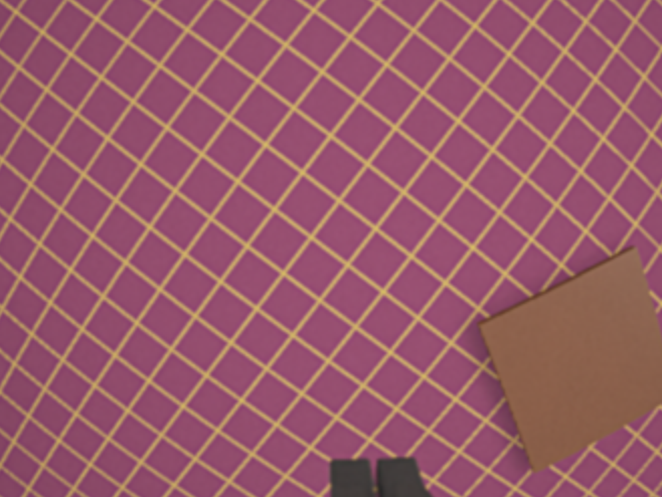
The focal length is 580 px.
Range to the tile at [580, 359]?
20.8cm.
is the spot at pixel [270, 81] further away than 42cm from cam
No.
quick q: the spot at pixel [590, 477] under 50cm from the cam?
Yes.
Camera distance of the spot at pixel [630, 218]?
20.5cm.
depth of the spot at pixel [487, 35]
19.6cm.
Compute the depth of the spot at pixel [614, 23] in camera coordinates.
19.6cm.
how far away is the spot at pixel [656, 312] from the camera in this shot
21.1cm.
